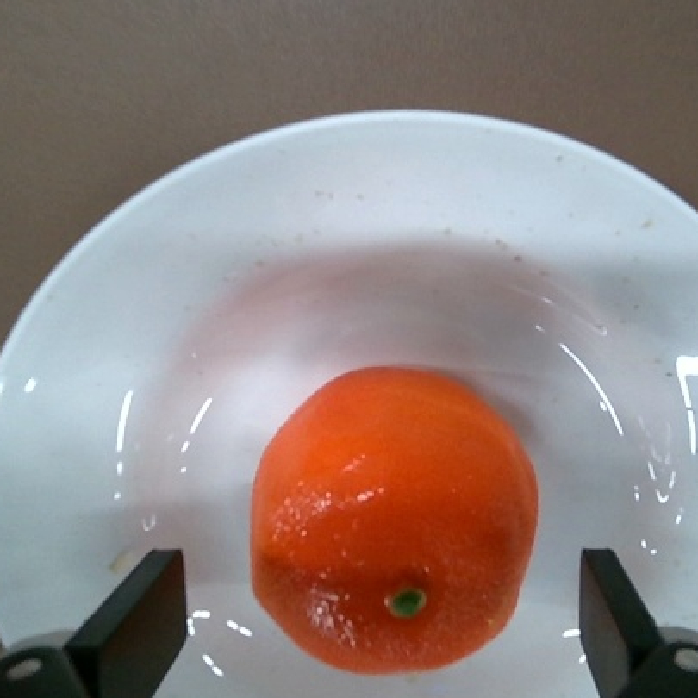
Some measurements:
| end effector advance needed to reach the plate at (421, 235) | 0.011 metres. |
| Own-frame vertical TCP shift toward the plate | Up. |
| the plate lateral position vs fingertips | Right 0.009 metres. |
| the orange distance to camera | 0.145 metres. |
| end effector lateral offset to the orange | Right 0.004 metres. |
